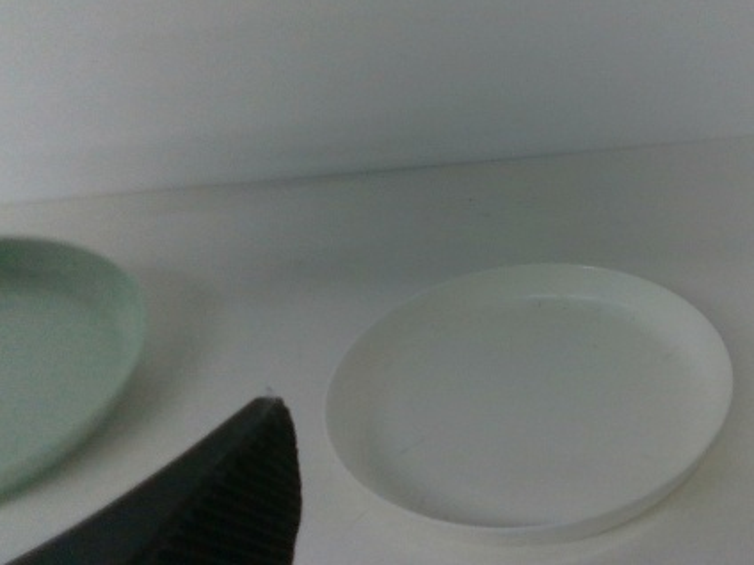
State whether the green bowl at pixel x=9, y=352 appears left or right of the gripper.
left
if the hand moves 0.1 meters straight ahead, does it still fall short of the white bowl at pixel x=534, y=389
yep
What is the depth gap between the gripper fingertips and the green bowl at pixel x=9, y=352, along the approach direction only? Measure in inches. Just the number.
12.2
